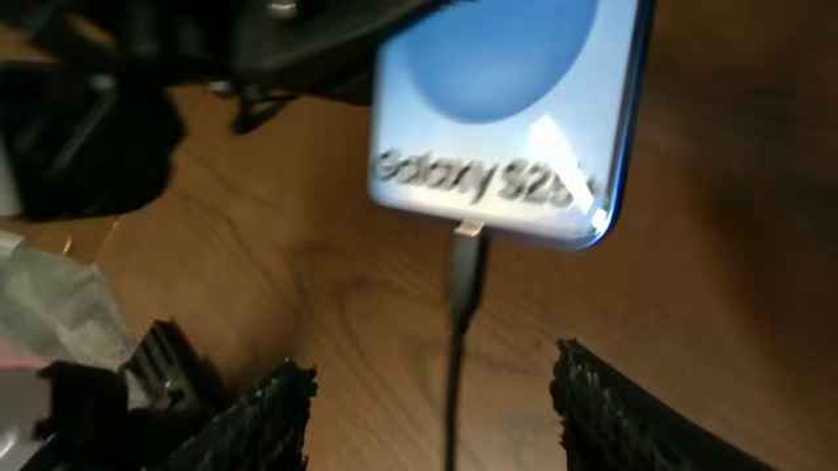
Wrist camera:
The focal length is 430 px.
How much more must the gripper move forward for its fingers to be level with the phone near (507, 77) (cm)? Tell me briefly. Looking down the gripper's axis, the fingertips are behind the phone near (507, 77) by 4 cm.
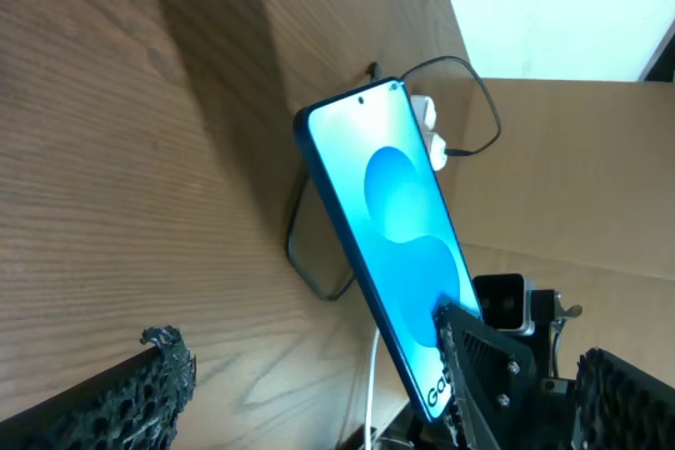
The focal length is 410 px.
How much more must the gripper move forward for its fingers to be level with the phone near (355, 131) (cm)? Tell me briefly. Looking down the gripper's axis, the fingertips are behind the phone near (355, 131) by 11 cm.
